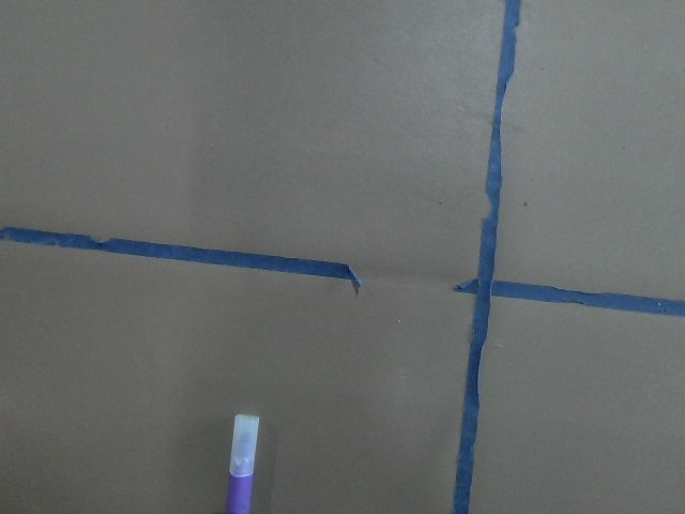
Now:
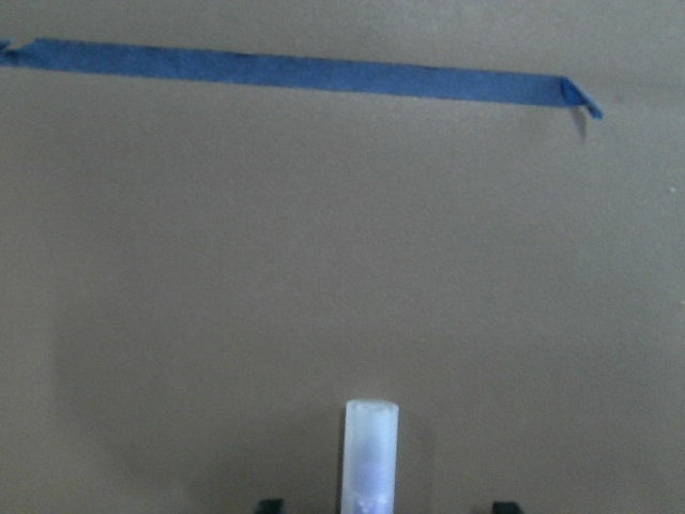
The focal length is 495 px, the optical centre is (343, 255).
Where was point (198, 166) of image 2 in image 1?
[177, 300]
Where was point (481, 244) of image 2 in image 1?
[305, 343]
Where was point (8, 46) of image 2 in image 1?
[95, 241]
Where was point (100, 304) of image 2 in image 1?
[129, 362]
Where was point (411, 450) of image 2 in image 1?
[267, 439]
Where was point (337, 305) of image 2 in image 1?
[236, 368]
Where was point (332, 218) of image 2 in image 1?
[236, 327]
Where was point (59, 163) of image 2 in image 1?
[115, 296]
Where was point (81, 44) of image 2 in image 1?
[128, 241]
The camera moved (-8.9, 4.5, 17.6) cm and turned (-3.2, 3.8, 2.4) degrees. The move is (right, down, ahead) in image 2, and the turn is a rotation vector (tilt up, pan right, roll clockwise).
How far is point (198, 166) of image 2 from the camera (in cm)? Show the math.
In image 1: (177, 300)
Lens distortion: small
Corrected for the turn = (177, 300) rotated by (3.2, -3.8, -2.4) degrees = (142, 281)
Shift in y = 281 - 166 = 115 px
Pixels from centre = 281 - 255 = 26 px
Depth = (focal length * move down - pixels from centre * move ahead) / shift = (495 * 4.5 - 26 * 17.6) / 115 = (2227.5 - 457.6) / 115 = 1769.9 / 115 = 15.4 cm
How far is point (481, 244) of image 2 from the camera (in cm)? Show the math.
In image 1: (305, 343)
Lens distortion: small
Corrected for the turn = (305, 343) rotated by (3.2, -3.8, -2.4) degrees = (275, 317)
Shift in x = 275 - 481 = -206 px
Pixels from centre = 275 - 343 = -68 px
Depth = (focal length * move right - pixels from centre * move ahead) / shift = (495 * (-8.9) - (-68) * 17.6) / (-206) = (-4405.5 - (-1196.8)) / (-206) = -3208.7 / (-206) = 15.6 cm
